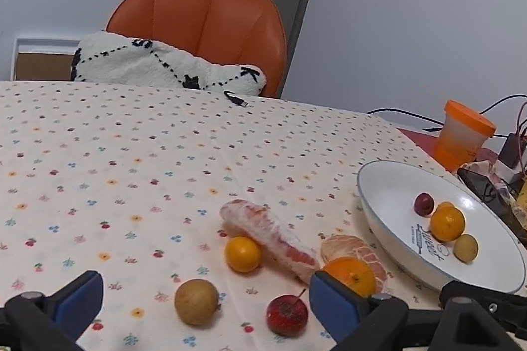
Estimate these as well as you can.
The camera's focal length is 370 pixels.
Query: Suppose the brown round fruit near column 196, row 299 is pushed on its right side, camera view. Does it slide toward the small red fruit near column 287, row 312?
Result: no
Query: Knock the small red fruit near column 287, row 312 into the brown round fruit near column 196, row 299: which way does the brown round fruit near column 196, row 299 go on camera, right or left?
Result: left
